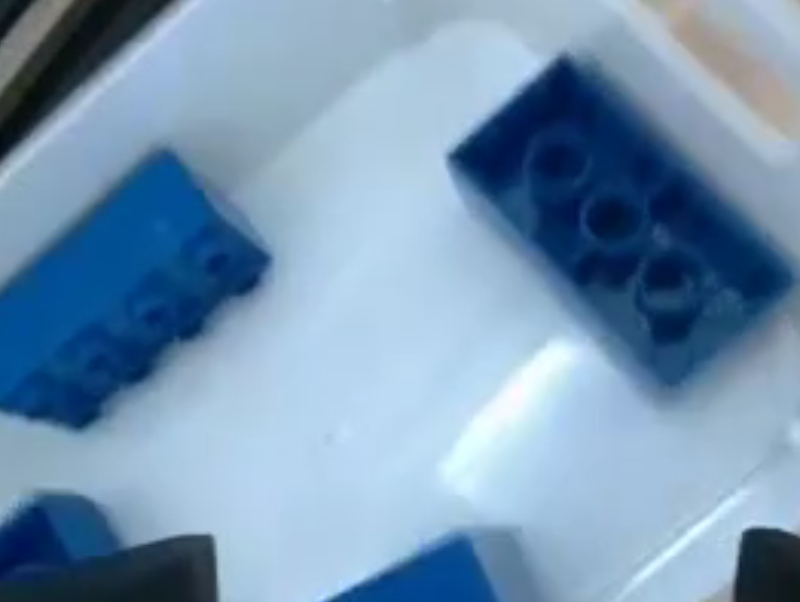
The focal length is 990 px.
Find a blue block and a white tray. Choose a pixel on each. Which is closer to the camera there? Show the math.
Blue block: at (670, 270), depth ≈ 18.0 cm
White tray: at (398, 401), depth ≈ 21.8 cm
Comparison: 18.0 < 21.8
Closer: blue block
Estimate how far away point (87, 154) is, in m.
0.194
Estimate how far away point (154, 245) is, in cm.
19.9
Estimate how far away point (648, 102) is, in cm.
19.2
